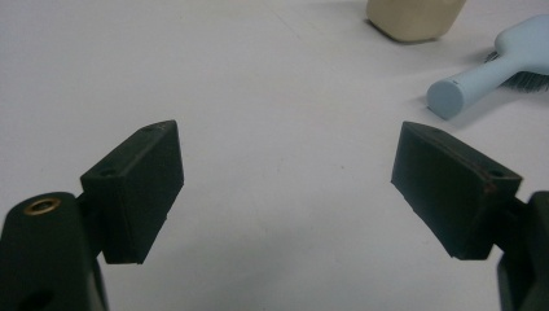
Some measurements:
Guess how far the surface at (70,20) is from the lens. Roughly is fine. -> 27 cm
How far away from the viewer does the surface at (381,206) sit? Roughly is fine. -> 16 cm
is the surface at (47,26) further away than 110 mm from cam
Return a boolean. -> true
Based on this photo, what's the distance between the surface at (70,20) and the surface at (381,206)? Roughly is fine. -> 32 cm
